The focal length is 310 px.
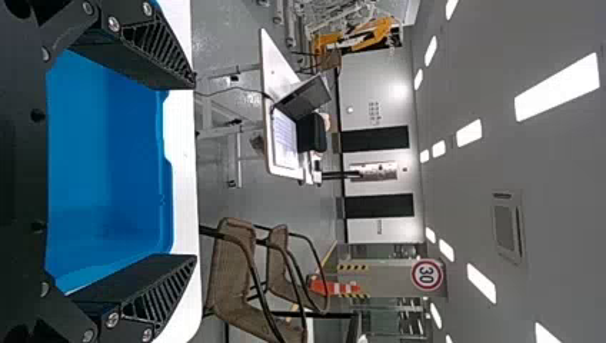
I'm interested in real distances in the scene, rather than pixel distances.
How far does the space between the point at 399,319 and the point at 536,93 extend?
8.408 metres

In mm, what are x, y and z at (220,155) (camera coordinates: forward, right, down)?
(2353, -660, -113)

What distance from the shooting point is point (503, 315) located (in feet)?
13.689

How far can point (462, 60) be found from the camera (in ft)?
17.148

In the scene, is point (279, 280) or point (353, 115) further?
point (353, 115)

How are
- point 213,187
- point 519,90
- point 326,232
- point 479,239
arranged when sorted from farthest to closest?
point 326,232, point 479,239, point 519,90, point 213,187

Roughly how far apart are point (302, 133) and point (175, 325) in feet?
3.940

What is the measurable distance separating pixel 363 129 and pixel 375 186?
1689mm

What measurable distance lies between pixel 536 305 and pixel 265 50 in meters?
3.858

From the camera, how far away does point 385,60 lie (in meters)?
8.266

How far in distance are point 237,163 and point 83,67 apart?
210.2 centimetres

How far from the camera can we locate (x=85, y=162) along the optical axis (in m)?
0.361

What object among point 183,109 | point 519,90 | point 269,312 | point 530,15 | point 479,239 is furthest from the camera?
point 479,239

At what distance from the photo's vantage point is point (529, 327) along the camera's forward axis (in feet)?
11.498

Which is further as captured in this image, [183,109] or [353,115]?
[353,115]

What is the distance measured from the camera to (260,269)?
9.372 feet

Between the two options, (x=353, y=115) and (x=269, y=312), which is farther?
(x=353, y=115)

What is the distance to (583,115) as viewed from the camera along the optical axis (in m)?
2.427

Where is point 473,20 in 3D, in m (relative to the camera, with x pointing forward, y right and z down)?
(4.587, 2.471, -2.228)

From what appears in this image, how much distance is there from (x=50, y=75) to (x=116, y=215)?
0.171 meters

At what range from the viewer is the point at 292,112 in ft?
4.683

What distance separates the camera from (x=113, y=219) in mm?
382

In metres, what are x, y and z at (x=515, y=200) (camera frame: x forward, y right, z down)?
(3.616, 2.433, 0.362)
